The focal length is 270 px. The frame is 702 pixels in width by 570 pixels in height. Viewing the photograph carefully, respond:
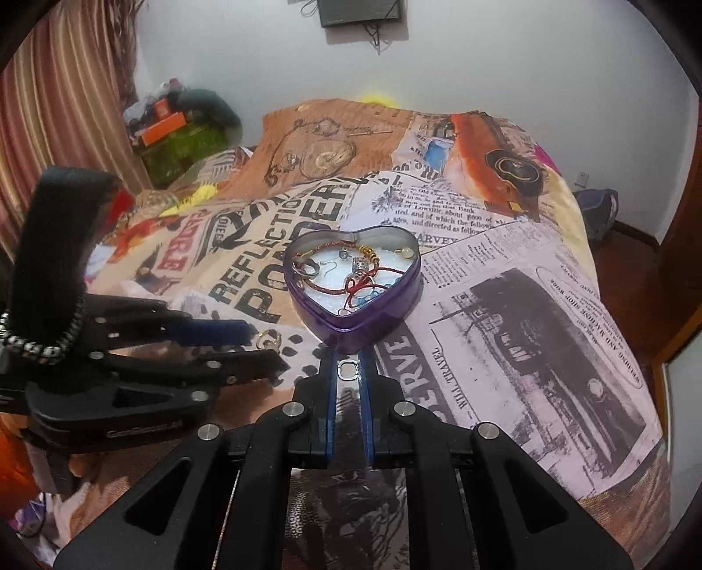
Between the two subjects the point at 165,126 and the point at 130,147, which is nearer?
the point at 165,126

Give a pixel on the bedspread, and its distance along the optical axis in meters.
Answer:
(505,307), 0.165 meters

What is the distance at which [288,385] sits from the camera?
0.510 ft

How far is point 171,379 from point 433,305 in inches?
6.54

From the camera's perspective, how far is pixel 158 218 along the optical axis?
0.386 meters

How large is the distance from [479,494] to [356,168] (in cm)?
51.3

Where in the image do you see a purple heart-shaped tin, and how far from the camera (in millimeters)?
[386,311], 161 millimeters

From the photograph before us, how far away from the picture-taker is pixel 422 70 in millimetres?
942

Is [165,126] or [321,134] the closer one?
[321,134]

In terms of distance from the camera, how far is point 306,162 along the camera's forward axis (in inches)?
21.53

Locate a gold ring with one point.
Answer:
(270,340)

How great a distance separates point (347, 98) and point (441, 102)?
1.598 feet

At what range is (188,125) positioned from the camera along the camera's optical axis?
118.4 cm

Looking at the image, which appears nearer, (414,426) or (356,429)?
(414,426)

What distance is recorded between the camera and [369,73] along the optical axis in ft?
3.389

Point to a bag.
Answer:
[597,211]

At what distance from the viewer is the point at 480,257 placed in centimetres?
21.2

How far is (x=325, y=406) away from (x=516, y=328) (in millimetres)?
139

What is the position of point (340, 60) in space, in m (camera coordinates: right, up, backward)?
(-0.006, 1.164, -1.010)

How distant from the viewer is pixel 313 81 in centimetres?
113.7

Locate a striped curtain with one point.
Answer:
(66,110)

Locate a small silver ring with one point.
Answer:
(349, 369)

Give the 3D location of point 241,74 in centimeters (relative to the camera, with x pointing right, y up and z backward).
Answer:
(-60.1, 129.0, -115.8)
